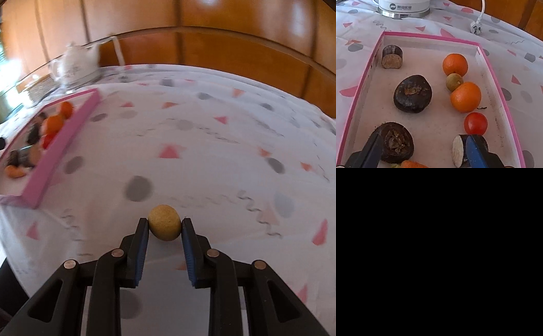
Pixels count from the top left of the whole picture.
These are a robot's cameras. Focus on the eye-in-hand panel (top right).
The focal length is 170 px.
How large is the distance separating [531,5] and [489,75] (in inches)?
13.61

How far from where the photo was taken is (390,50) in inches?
9.75

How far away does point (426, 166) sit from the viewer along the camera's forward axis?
0.150 m

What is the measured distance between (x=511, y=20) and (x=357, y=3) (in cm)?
49.4

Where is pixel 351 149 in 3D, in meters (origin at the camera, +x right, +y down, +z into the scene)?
(-0.092, 0.069, 0.153)

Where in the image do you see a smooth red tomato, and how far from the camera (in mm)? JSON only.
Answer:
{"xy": [476, 123], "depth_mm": 192}

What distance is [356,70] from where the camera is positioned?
0.249m

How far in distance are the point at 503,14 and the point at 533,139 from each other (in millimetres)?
400

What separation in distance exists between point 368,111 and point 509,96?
0.224 metres

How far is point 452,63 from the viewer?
0.822 feet

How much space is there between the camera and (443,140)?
19.0 centimetres

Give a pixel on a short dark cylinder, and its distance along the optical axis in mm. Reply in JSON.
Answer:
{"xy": [392, 56], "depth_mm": 245}

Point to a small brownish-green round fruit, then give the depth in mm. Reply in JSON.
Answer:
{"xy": [454, 81], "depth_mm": 239}

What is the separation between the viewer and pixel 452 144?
188mm

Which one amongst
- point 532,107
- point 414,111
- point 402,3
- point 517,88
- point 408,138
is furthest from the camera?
point 402,3

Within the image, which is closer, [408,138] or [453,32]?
[408,138]

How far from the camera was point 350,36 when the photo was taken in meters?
0.318

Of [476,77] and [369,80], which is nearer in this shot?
[369,80]

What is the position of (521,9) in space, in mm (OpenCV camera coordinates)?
(258, -230, 448)

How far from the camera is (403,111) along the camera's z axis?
207 mm
